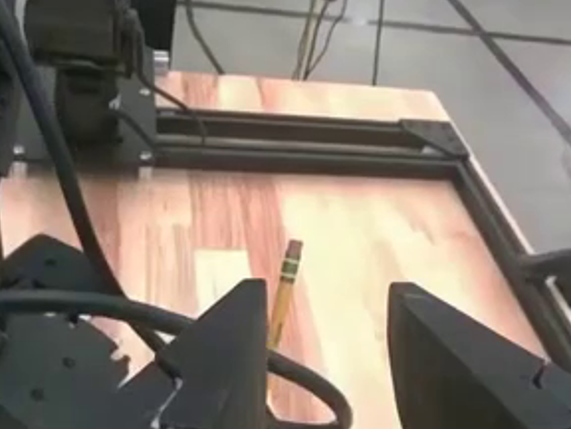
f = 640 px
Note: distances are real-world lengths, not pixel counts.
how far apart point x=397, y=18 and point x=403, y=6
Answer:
They're about 0.16 meters apart.
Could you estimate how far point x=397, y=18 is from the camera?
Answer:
Estimated at 3.15 meters.
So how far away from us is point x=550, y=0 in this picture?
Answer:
It's 3.63 meters away.
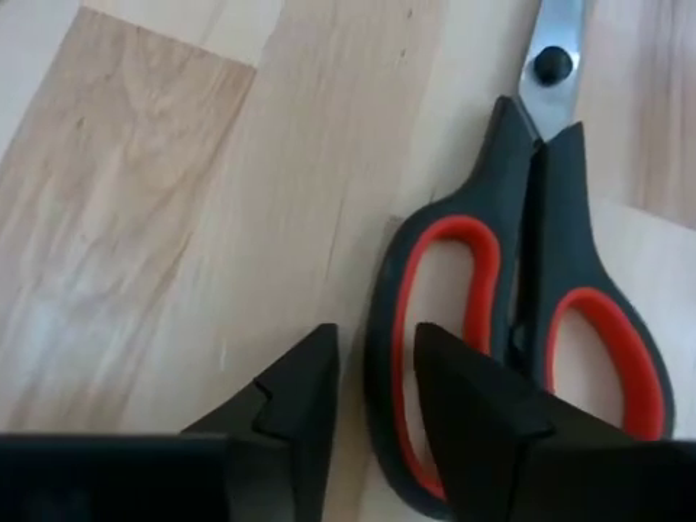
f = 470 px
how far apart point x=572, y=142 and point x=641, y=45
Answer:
They're about 0.03 meters apart.
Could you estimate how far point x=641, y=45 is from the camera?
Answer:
Estimated at 0.11 meters.
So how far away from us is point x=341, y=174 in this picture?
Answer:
It's 0.09 meters away.
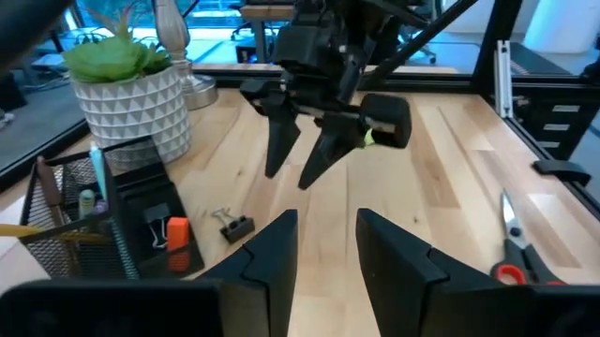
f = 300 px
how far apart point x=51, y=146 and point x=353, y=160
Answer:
They're about 0.47 meters apart.
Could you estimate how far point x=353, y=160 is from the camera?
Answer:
Estimated at 0.44 meters.
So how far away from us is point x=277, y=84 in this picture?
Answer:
It's 0.32 meters away.
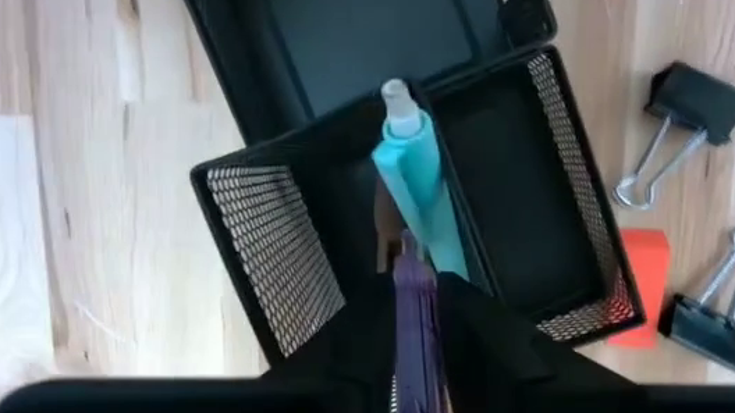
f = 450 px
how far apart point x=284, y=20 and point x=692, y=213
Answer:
They're about 0.19 meters apart.
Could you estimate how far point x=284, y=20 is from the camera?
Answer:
Estimated at 0.19 meters.
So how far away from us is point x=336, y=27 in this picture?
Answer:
It's 0.19 meters away.
